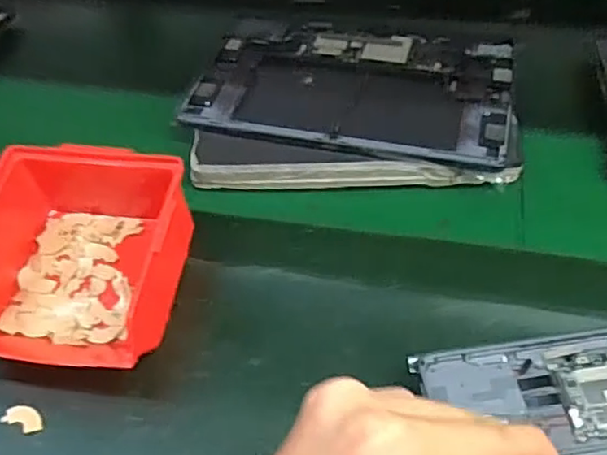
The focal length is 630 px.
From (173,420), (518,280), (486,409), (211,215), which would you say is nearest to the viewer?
(486,409)

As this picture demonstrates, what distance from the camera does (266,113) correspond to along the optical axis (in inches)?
20.07

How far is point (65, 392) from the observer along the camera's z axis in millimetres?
383

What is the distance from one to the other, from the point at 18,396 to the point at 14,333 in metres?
0.041

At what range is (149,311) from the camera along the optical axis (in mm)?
361

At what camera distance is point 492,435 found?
221 millimetres

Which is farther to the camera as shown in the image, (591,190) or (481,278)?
(591,190)

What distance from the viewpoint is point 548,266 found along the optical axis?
41.5cm

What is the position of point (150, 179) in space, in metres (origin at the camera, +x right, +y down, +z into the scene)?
(-0.103, -0.032, 0.427)

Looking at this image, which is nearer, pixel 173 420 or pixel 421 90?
pixel 173 420

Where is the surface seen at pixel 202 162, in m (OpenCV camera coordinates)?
(-0.076, -0.049, 0.476)

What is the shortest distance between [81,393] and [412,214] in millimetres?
252

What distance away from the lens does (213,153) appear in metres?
0.475

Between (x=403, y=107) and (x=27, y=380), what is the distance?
33.6 cm

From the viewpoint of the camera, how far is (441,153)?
0.462 meters

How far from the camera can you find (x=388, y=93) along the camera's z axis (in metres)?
0.523

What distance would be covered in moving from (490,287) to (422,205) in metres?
0.086

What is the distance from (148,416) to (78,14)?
0.608 meters

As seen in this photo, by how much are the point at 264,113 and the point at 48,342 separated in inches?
9.38

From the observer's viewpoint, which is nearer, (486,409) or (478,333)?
(486,409)

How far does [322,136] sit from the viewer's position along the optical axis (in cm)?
48.3

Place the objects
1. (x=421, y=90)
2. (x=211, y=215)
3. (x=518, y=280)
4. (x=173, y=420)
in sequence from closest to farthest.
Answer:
(x=173, y=420) < (x=518, y=280) < (x=211, y=215) < (x=421, y=90)

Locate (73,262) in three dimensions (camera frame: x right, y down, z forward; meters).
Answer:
(-0.156, 0.023, 0.430)
